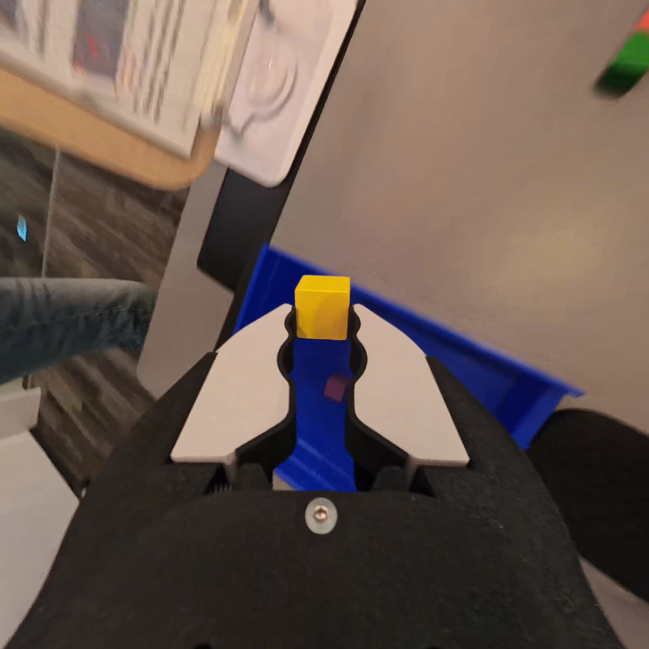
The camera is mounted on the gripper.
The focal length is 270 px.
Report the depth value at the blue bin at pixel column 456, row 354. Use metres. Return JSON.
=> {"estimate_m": 0.299}
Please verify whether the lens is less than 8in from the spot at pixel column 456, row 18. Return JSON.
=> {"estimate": false}
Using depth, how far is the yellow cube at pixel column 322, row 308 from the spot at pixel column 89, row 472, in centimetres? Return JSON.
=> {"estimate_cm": 297.3}
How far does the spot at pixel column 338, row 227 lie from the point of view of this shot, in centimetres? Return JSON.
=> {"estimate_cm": 34.3}
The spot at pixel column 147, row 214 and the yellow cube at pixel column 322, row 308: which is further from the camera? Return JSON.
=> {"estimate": "spot at pixel column 147, row 214"}
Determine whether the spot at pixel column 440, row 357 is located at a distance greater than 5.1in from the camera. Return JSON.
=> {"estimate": true}
